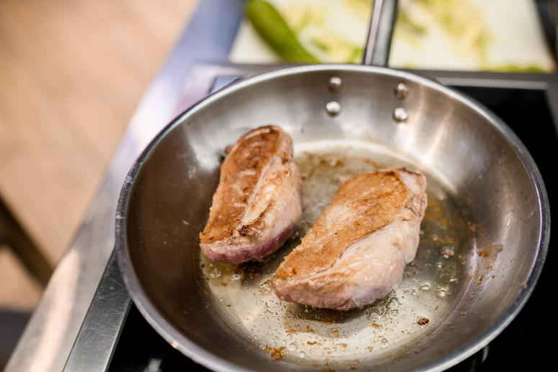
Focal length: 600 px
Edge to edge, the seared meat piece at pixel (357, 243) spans 2.8 inches.
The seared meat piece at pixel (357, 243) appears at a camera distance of 15.9 inches.
